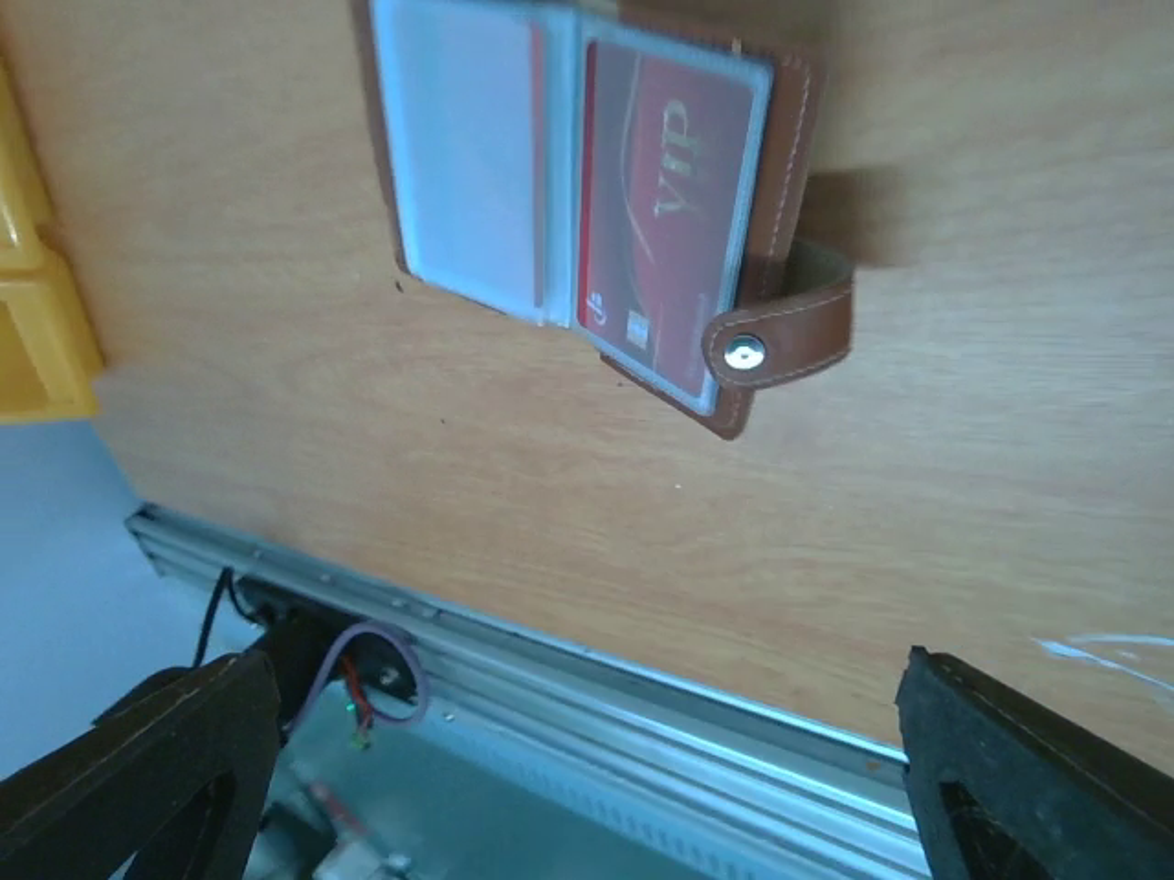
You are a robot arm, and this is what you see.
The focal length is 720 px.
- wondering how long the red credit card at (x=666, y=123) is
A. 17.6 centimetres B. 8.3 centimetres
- B.
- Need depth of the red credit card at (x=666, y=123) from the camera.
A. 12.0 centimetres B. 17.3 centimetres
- B.
